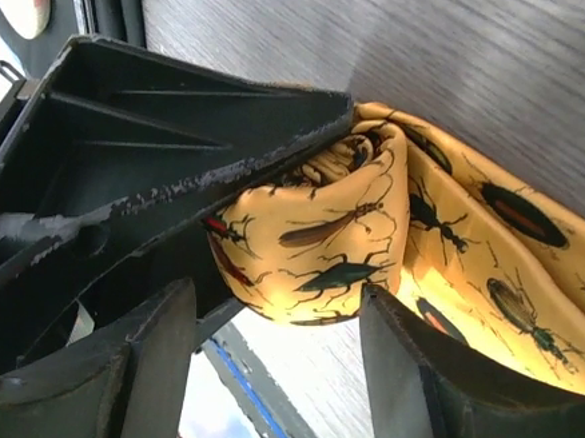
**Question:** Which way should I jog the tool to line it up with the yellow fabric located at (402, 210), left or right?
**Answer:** The answer is right.

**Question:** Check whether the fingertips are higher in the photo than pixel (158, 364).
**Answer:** Yes.

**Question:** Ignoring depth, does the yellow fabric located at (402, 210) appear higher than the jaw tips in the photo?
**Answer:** Yes.

